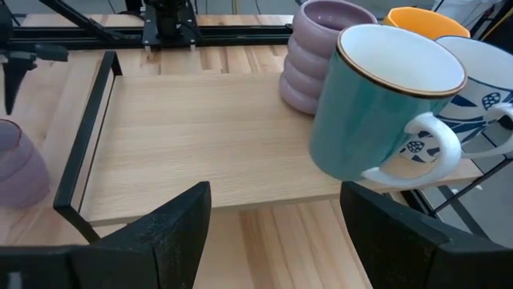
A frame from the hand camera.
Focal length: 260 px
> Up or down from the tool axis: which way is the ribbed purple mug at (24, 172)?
It's down.
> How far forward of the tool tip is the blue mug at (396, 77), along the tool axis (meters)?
0.087 meters from the fingertips.
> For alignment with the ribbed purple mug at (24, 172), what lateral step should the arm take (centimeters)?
Best guess: 29.8 centimeters to the left.
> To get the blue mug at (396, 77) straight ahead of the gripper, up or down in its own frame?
The gripper should go up.
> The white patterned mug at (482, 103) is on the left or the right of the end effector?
That's right.
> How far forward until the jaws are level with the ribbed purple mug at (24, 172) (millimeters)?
Roughly 193 millimeters ahead of the tips.
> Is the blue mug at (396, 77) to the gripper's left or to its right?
It's right for the blue mug at (396, 77).
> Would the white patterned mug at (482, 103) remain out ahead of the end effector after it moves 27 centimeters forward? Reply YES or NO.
NO
